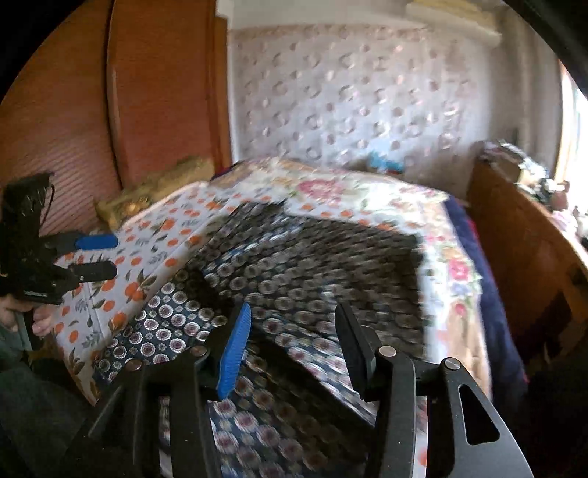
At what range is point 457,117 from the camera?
139.2cm

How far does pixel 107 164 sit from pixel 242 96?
174.1 cm

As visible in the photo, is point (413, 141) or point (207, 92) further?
point (413, 141)

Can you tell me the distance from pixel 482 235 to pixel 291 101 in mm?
1995

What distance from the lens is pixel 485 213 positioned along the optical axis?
1.356 m

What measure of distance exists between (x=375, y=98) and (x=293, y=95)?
729 millimetres

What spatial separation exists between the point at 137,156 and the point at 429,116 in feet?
6.769

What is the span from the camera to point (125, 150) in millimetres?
717

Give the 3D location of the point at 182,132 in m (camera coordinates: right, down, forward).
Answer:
(-0.567, -0.554, 0.993)

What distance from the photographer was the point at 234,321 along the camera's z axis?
9.5 cm

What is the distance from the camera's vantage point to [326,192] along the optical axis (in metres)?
1.229

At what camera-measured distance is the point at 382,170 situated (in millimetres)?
1817

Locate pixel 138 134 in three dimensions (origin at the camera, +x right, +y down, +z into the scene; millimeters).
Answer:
(-660, -457, 747)

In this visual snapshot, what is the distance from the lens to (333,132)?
1.905m

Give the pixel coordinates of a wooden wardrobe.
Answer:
(147,92)

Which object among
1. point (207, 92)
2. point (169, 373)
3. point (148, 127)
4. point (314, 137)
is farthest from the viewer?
point (314, 137)

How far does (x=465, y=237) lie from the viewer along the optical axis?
0.922 m

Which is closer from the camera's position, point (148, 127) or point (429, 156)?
point (148, 127)
